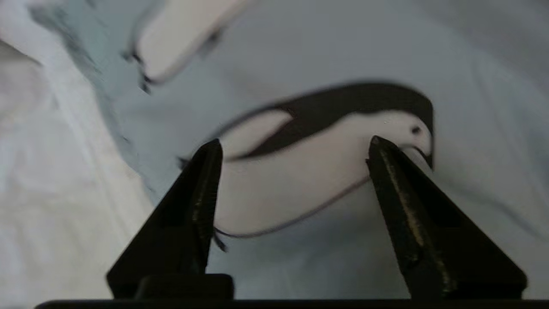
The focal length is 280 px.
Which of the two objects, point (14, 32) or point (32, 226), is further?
point (14, 32)

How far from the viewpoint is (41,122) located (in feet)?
1.36

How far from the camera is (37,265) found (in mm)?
323

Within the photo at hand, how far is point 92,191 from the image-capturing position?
36.7 cm

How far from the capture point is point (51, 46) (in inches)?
14.81

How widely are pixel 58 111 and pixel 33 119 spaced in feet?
0.12

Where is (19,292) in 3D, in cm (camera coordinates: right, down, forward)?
(-28.8, 15.3, 30.9)

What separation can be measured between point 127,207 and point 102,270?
8.3 centimetres

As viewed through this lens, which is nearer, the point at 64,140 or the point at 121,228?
the point at 121,228

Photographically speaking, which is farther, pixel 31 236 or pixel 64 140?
pixel 64 140

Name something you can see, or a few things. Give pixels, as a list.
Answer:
- pillow [300, 51]

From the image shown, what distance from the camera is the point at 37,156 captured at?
392 mm

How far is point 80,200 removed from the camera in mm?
361

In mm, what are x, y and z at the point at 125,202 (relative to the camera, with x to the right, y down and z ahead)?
(-170, 52, 312)

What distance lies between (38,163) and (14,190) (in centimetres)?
4.3

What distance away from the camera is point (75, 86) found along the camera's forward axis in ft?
1.12

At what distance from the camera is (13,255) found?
0.33 metres

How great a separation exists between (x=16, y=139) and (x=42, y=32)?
16.0cm
